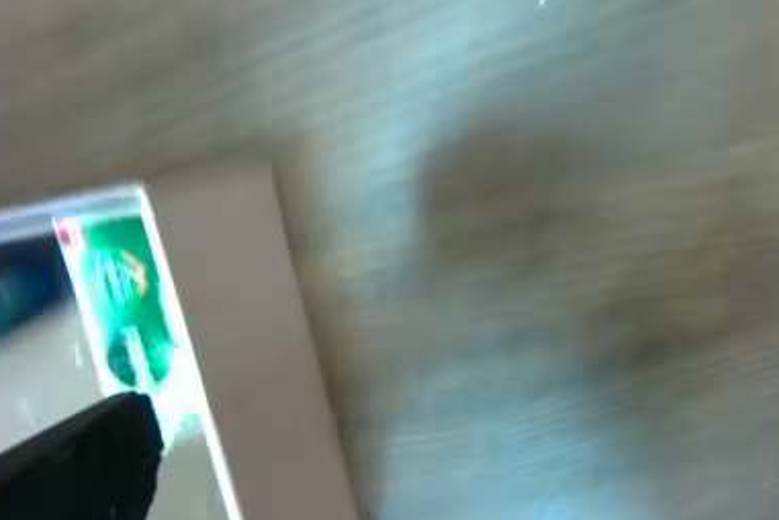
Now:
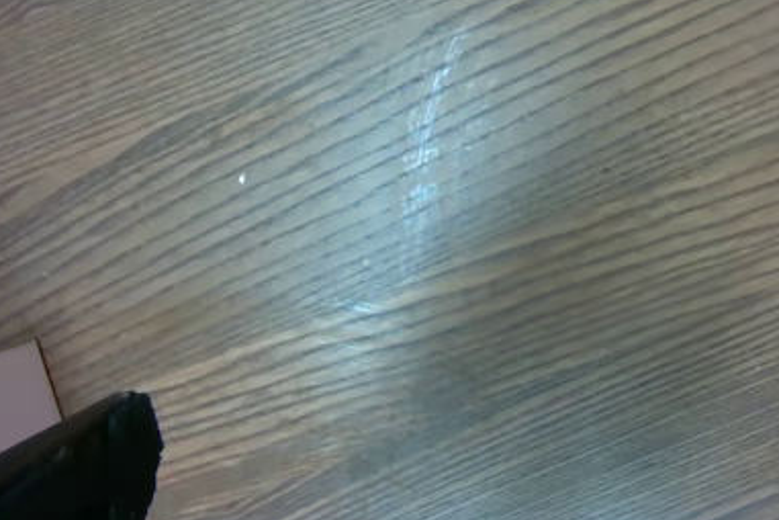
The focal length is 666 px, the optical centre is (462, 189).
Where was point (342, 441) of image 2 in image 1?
[622, 326]
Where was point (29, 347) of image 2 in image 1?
[263, 168]
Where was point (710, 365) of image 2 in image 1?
out of view
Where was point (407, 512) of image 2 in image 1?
[687, 415]
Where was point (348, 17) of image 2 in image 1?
out of view
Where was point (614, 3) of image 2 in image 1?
out of view
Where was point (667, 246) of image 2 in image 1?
out of view
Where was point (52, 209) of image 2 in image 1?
[299, 8]
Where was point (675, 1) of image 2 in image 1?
out of view
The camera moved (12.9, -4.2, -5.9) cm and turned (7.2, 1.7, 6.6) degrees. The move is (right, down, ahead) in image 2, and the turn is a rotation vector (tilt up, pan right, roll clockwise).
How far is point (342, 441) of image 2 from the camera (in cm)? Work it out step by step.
In image 1: (622, 326)
Lens distortion: small
With the camera's turn undone = (622, 326) rotated by (-7.2, -1.7, -6.6) degrees = (626, 396)
Shift in x = 626 - 342 = 284 px
Pixels from centre = 626 - 462 = 164 px
Depth = (focal length × move right - pixels from centre × move ahead) / shift = (666 × 12.9 - 164 × (-5.9)) / 284 = (8591.4 - (-967.6)) / 284 = 9559 / 284 = 33.7 cm
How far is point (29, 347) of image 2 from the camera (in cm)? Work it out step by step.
In image 1: (263, 168)
Lens distortion: small
With the camera's turn undone = (263, 168) rotated by (-7.2, -1.7, -6.6) degrees = (244, 277)
Shift in x = 244 - 29 = 215 px
Pixels from centre = 244 - 462 = -218 px
Depth = (focal length × move right - pixels from centre × move ahead) / shift = (666 × 12.9 - (-218) × (-5.9)) / 215 = (8591.4 - 1286.2) / 215 = 7305.2 / 215 = 34.0 cm
